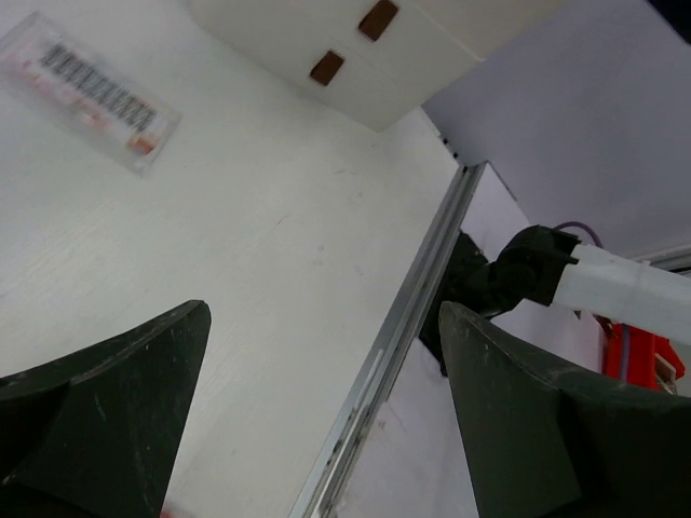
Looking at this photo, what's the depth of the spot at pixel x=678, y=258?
That's 663 millimetres.
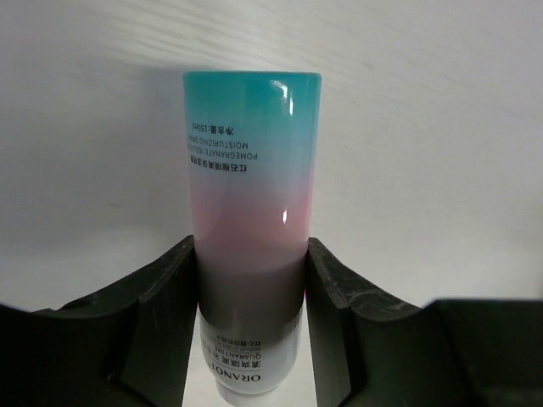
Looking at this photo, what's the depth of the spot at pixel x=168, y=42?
That's 138 millimetres.
